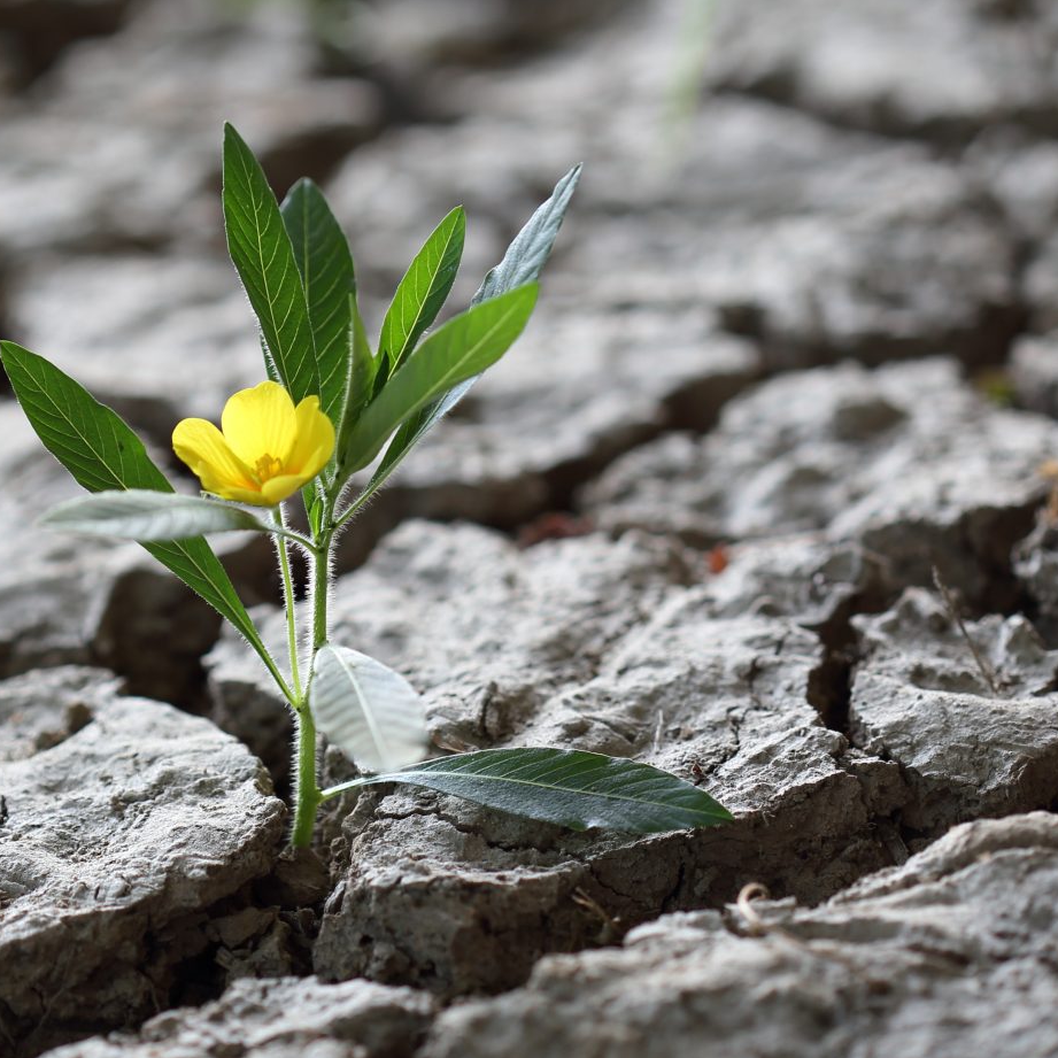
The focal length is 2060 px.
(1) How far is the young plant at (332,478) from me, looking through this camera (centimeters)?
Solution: Approximately 38.2 cm
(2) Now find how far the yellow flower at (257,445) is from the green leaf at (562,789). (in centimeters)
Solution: Approximately 8.3 cm
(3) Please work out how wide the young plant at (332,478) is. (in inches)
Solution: Approximately 5.3 in
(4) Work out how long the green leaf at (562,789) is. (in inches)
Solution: Approximately 2.8 in
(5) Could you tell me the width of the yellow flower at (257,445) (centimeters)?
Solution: Approximately 2.8 cm
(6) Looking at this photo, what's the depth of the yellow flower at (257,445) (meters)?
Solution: Approximately 0.369 m
